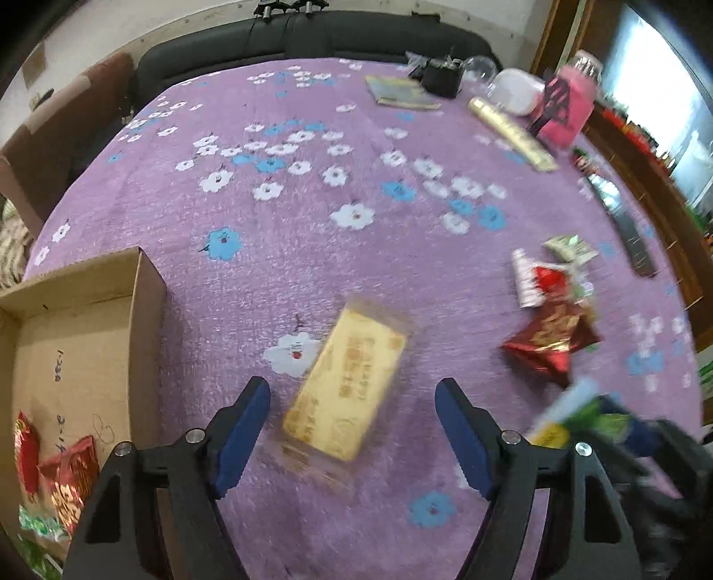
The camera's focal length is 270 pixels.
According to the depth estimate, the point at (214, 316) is 0.136 m from the camera.
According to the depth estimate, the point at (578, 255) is 0.166 m from the camera.
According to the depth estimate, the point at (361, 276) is 0.152 m from the camera.
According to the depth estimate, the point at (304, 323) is 0.138 m from the camera.
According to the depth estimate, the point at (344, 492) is 0.104 m from the camera.
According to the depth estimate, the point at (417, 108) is 0.267 m from the camera.
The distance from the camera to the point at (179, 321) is 0.132 m.
